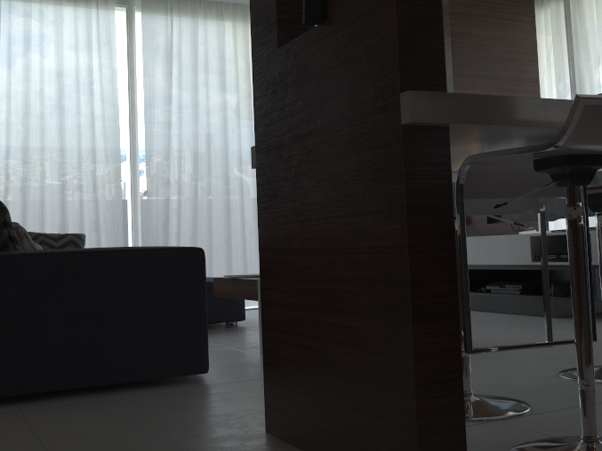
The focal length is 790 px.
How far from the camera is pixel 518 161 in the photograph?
5.99 feet

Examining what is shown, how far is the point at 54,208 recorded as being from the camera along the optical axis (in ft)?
19.6

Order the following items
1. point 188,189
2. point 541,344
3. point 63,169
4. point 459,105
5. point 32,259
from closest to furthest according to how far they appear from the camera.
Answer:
point 459,105 < point 541,344 < point 32,259 < point 63,169 < point 188,189

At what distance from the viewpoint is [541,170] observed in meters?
1.73

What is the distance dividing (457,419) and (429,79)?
64 centimetres

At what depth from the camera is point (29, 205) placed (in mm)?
5883

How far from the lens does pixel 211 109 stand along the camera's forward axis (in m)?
6.50

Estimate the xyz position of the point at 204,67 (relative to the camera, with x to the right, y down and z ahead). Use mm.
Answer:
(-800, -1306, 6462)

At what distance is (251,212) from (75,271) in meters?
3.86

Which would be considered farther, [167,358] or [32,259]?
[167,358]

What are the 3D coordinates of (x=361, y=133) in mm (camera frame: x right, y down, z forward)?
(123, -188, 1588)

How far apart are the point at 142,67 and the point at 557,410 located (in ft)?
15.9

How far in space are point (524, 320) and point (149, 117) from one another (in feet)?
10.9

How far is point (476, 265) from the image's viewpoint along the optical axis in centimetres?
521

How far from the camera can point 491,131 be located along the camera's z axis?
1.60 m

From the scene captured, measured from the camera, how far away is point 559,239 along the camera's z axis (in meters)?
4.83

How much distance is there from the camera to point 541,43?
676cm

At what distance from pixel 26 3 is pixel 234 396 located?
4376mm

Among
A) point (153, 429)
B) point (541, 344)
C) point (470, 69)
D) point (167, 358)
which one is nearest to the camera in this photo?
point (541, 344)

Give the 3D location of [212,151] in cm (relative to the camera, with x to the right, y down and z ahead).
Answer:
(-73, -61, 647)

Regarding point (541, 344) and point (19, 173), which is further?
point (19, 173)

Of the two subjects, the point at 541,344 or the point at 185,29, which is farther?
the point at 185,29

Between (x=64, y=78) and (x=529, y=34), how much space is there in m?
3.54
